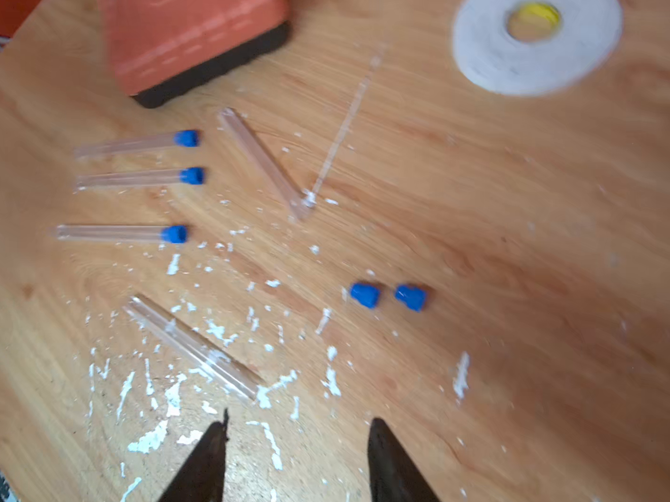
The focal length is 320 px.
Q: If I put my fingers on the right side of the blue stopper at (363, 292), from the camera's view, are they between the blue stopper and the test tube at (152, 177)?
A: No.
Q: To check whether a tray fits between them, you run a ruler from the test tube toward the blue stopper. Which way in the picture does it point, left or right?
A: Right.
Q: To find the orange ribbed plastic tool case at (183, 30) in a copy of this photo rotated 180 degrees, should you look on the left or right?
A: Right.
